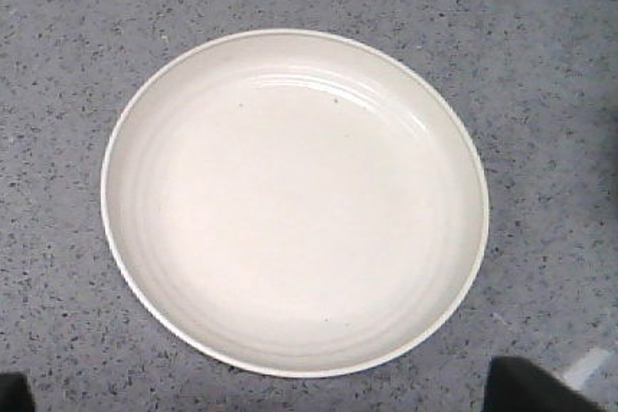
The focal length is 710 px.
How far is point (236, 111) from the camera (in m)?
0.396
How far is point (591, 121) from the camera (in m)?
0.426
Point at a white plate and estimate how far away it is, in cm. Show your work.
Pixel: (294, 192)
Endpoints: (103, 203), (487, 203)
Apparent size = 487 - 103 = 384 px
Actual size ~ 19.4 cm
Depth = focal length * actual size / apparent size = 710 * 19.4 / 384 = 35.9 cm
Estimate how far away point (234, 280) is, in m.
0.358
